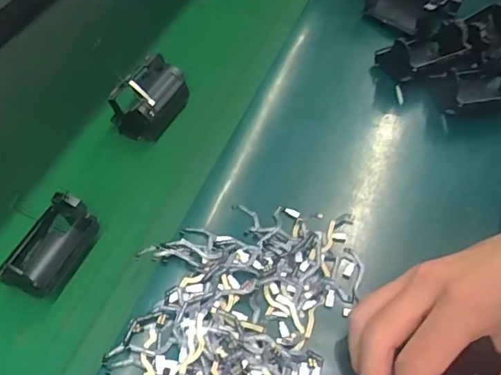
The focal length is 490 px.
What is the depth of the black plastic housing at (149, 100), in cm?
44.9
